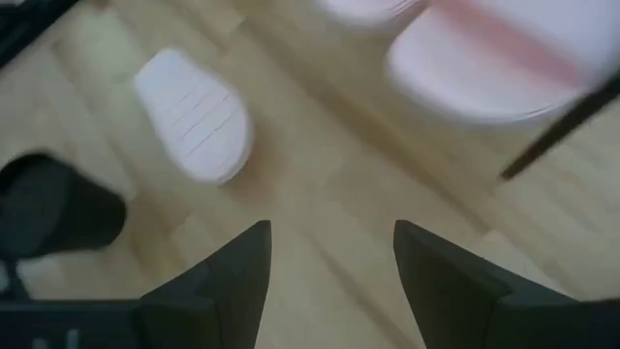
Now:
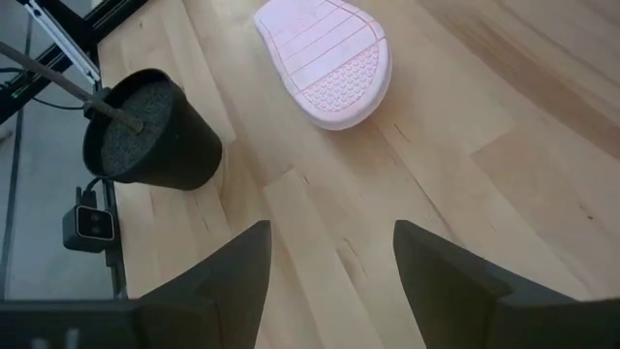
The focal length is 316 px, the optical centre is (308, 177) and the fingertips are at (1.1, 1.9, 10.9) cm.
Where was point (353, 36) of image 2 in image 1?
[219, 106]
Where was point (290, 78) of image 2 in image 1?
[175, 144]
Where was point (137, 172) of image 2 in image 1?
[49, 241]
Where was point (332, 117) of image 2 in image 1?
[213, 175]
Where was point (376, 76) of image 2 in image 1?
[239, 139]
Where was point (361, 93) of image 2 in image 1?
[230, 154]
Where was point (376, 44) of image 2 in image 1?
[237, 112]
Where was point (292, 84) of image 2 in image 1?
[177, 150]
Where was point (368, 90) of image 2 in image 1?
[236, 151]
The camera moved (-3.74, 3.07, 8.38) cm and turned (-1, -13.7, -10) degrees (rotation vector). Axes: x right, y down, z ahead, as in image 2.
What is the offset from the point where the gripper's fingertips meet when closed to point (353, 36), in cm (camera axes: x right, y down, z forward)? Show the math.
In image 1: (219, 106)
Lens distortion: small
With the camera's turn undone = (219, 106) rotated by (1, 13.7, 10) degrees = (310, 95)
Parallax in y = 95 - 36 = 59 px
Pixels from centre = 95 - 177 = -82 px
Depth = (focal length * move down - pixels from centre * move ahead) / parallax = (316 * 3.07 - (-82) * 8.38) / 59 = (970.12 - (-687.16)) / 59 = 1657.28 / 59 = 28.1 cm
Right of the camera = (x - centre x) * depth / focal length = (353 - 308) * 28.1 / 316 = 4.0 cm
Down from the camera = (y - centre y) * depth / focal length = (36 - 177) * 28.1 / 316 = -12.5 cm
Offset = (right, down, depth) - fingertips = (4.0, -12.5, 28.1) - (1.1, 1.9, 10.9) = (2.9, -14.4, 17.2) cm
If I closed now, would that point be between the fingertips? no
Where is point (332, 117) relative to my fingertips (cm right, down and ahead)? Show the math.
In image 1: (213, 175)
Lens distortion: small
With the camera's turn undone = (213, 175) rotated by (1, 13.7, 10) degrees = (293, 160)
Parallax in y = 160 - 117 = 43 px
Pixels from centre = 160 - 177 = -17 px
Depth = (focal length * move down - pixels from centre * move ahead) / parallax = (316 * 3.07 - (-17) * 8.38) / 43 = (970.12 - (-142.46)) / 43 = 1112.58 / 43 = 25.9 cm
Right of the camera = (x - centre x) * depth / focal length = (332 - 308) * 25.9 / 316 = 2.0 cm
Down from the camera = (y - centre y) * depth / focal length = (117 - 177) * 25.9 / 316 = -4.9 cm
Offset = (right, down, depth) - fingertips = (2.0, -4.9, 25.9) - (1.1, 1.9, 10.9) = (0.9, -6.8, 15.0) cm
If I closed now, would that point be between the fingertips? no
